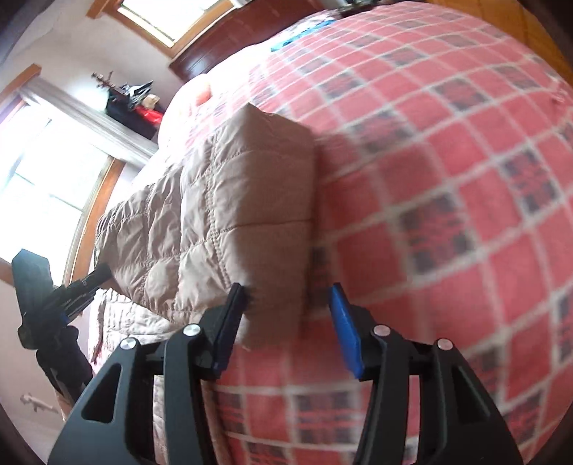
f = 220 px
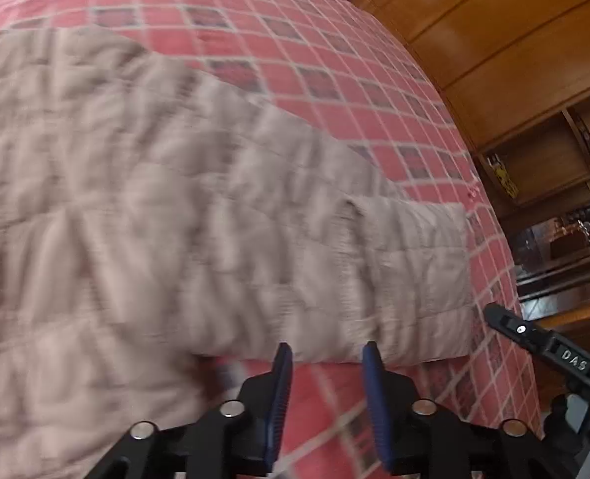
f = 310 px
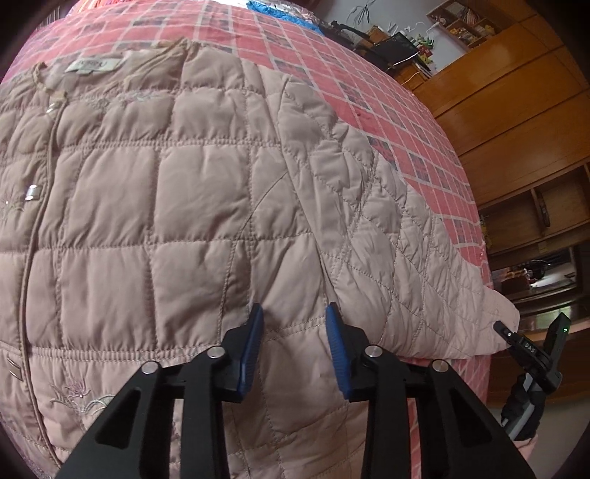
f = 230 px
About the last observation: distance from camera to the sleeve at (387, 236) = 7 inches.
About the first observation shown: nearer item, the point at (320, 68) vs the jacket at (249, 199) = The jacket at (249, 199).
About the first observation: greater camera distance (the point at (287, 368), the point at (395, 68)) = The point at (395, 68).
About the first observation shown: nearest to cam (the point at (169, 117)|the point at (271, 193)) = The point at (271, 193).
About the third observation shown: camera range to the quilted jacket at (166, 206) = 4 inches.
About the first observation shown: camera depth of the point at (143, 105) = 67 inches.
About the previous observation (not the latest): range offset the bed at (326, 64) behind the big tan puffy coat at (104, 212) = 7 inches.
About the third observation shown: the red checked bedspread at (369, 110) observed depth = 11 inches.
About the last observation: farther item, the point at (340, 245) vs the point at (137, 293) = The point at (340, 245).
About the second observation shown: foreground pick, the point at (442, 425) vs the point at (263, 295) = The point at (442, 425).
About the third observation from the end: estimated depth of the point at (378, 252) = 4 inches.
